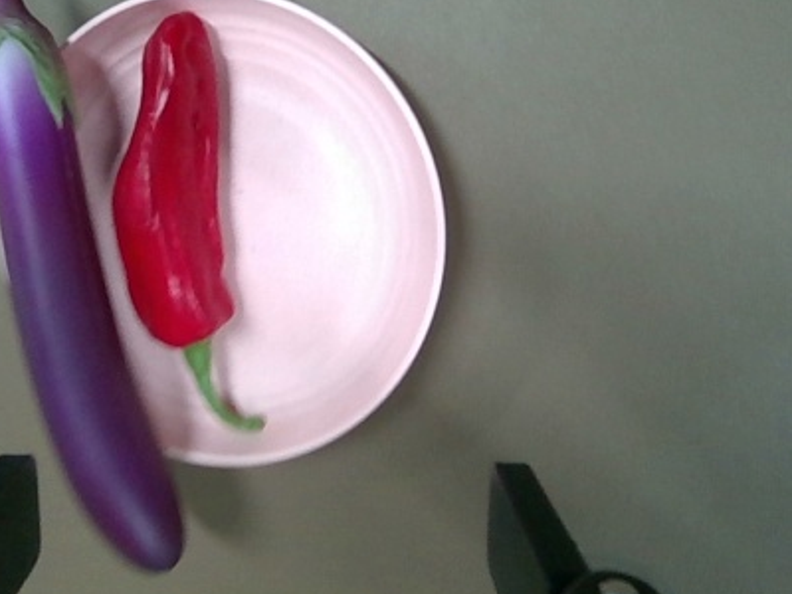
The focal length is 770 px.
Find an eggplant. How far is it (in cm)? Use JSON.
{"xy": [68, 296], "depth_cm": 29.9}
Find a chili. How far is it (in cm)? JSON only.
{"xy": [173, 183], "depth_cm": 30.3}
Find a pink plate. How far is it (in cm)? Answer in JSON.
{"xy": [347, 228], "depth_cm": 32.0}
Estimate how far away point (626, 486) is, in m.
0.306
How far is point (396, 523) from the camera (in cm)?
33.5
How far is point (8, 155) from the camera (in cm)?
29.4
